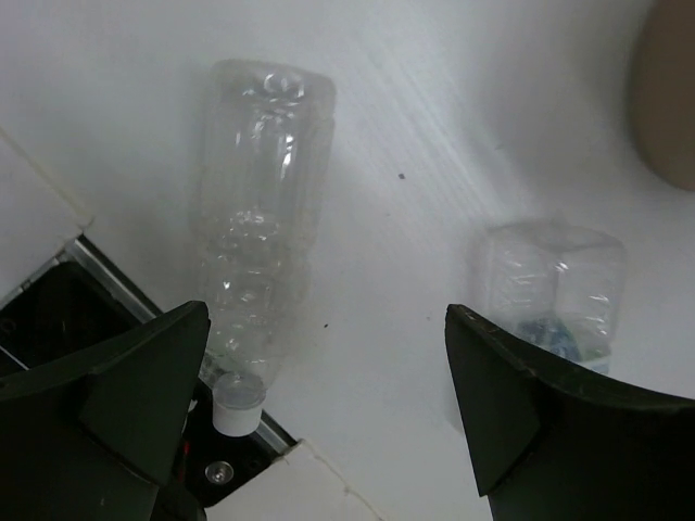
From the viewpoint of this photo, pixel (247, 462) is 31.2 cm away.
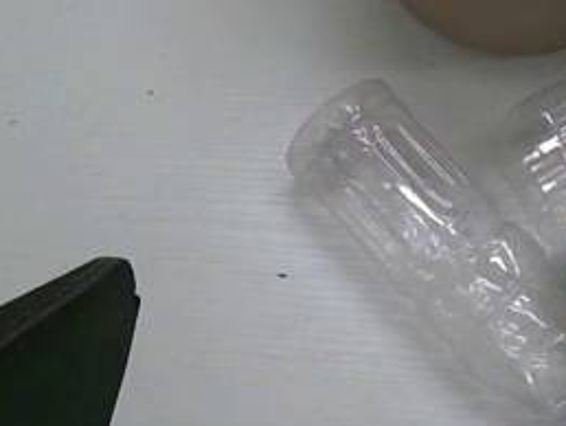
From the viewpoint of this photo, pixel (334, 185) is 44.1 cm away.
